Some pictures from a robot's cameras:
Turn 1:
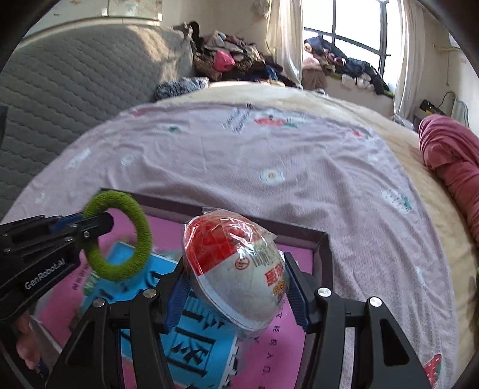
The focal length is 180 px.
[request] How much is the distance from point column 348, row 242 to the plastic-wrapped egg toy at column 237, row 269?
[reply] Straight line: 0.169 metres.
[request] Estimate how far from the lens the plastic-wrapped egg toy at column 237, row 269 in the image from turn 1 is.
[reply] About 0.080 metres.
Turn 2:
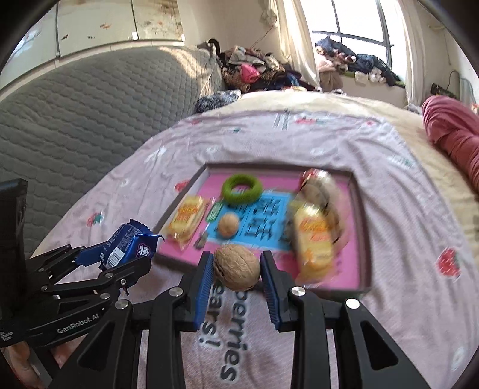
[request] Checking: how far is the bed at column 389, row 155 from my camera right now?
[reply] Maybe 0.340 metres.
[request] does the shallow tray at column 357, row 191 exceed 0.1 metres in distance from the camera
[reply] yes
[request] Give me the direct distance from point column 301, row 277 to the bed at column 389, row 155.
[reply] It's about 0.423 metres.
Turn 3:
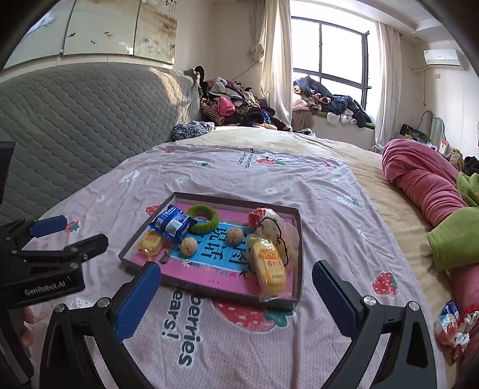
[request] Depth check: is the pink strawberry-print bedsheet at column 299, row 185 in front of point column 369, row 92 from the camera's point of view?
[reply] yes
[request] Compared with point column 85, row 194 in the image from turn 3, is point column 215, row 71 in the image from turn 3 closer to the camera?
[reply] no
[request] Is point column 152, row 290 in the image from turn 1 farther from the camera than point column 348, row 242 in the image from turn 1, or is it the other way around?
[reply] Point column 348, row 242 in the image from turn 1 is more distant.
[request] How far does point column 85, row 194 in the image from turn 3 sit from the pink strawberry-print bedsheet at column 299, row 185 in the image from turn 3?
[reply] Close to 0.684 metres.
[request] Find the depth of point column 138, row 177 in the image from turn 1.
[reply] Roughly 0.265 metres.
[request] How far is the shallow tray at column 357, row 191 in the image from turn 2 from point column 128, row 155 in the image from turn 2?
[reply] About 0.816 metres apart.
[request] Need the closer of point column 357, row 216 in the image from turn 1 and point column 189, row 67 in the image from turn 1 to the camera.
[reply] That's point column 357, row 216 in the image from turn 1.
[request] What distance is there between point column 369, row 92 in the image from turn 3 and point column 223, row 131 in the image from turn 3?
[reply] Around 2.975 metres.
